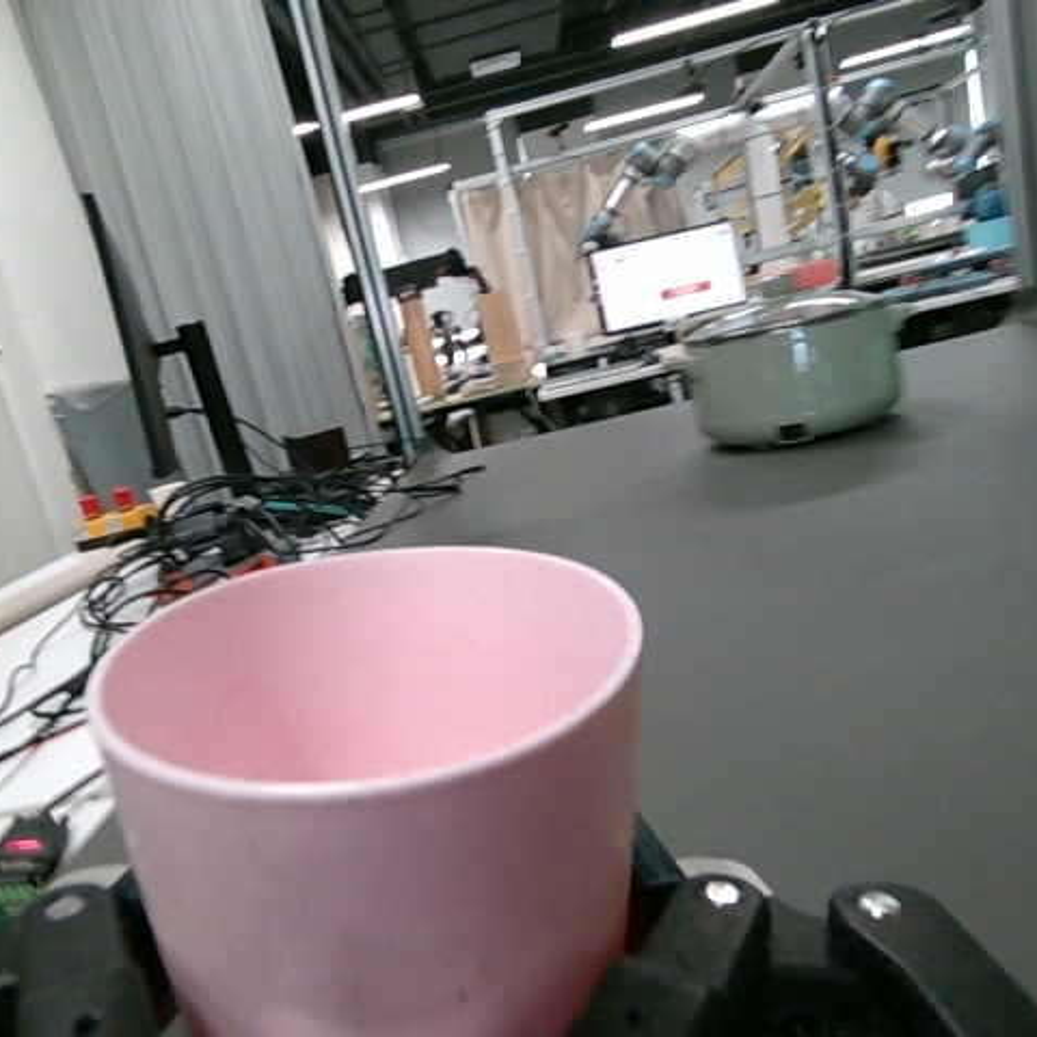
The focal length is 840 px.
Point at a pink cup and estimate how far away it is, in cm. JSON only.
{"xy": [370, 755], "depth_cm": 14.0}
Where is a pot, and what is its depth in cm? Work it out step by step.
Location: (798, 368)
Edges: (687, 387), (896, 352)
Span in pixels = sqrt((896 - 687)**2 + (387 - 352)**2) = 212 px
Real span ~ 23.7 cm
Depth = focal length * real span / span in pixels = 840 * 23.7 / 212 = 93.9 cm
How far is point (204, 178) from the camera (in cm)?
262.7
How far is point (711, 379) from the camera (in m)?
0.999
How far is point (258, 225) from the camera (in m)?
2.645
